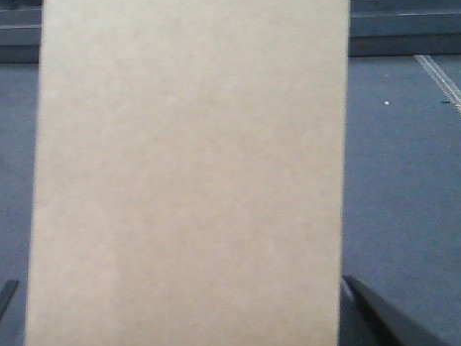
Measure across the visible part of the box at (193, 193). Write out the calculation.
Actual span ≈ 5.4 cm
Edge pixels: (33, 188), (341, 198)
Apparent span = sqrt((341 - 33)^2 + (198 - 188)^2) = 308 px
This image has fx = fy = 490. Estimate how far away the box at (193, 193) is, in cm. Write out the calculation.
Distance = focal length * actual span / apparent span = 490 * 5.4 / 308 = 8.6 cm
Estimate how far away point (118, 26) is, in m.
0.088
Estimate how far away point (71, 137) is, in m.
0.087
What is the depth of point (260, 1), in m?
0.087
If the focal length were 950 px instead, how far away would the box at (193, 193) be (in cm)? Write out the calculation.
Distance = focal length * actual span / apparent span = 950 * 5.4 / 308 = 16.7 cm
